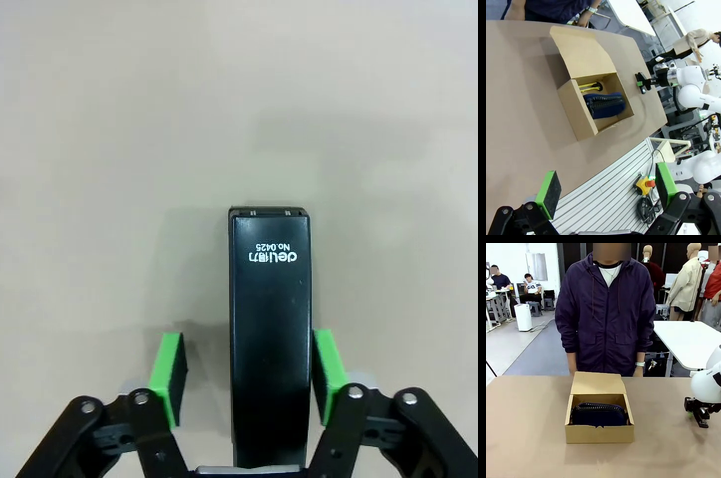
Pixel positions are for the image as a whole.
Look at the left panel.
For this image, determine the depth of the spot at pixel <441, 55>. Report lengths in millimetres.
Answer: It's 141 millimetres away.
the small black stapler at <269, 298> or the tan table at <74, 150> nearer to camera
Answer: the small black stapler
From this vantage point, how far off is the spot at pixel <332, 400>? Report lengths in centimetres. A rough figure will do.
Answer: 11 centimetres, roughly.
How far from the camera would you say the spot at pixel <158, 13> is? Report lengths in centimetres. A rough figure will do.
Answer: About 14 centimetres from the camera.
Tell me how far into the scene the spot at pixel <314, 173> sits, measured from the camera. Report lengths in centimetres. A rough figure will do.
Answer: Estimated at 15 centimetres.
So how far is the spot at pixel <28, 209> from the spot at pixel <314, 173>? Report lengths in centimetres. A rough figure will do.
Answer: About 13 centimetres.
